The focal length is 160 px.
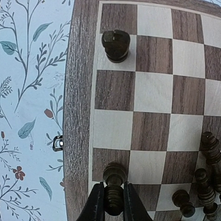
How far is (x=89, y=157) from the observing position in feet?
0.402

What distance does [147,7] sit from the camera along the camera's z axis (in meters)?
0.112

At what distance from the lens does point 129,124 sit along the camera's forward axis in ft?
0.390

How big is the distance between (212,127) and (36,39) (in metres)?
0.193

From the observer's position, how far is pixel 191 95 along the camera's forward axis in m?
0.114

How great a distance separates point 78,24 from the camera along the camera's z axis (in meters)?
0.117

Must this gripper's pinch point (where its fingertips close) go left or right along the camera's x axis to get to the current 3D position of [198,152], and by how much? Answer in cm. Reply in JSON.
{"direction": "right", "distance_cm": 7.2}

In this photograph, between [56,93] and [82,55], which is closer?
[82,55]

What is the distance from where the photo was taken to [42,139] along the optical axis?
5.89 inches

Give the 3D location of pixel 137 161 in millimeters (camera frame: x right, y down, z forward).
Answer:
(22, 41, 120)

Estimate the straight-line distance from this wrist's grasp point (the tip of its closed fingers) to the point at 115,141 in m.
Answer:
0.039

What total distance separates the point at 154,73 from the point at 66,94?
0.233 ft

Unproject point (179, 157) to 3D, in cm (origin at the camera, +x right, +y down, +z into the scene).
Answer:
(5.7, 3.9, 11.7)

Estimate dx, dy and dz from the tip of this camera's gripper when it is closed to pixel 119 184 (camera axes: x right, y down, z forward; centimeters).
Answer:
(0.3, -0.3, 0.2)

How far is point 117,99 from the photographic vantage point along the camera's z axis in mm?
118

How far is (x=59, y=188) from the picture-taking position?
152mm

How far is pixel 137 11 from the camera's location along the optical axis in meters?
0.113

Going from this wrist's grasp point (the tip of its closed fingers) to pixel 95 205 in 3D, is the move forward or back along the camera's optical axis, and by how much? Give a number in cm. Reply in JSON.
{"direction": "back", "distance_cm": 2.9}

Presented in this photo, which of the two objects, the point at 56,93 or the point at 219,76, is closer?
the point at 219,76

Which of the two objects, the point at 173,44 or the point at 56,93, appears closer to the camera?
the point at 173,44

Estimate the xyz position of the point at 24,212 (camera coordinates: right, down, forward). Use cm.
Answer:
(-11.6, 13.8, 15.8)

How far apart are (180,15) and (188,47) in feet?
0.101

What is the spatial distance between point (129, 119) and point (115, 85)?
0.027m

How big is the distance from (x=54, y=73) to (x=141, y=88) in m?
0.086

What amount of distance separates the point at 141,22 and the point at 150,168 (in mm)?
120
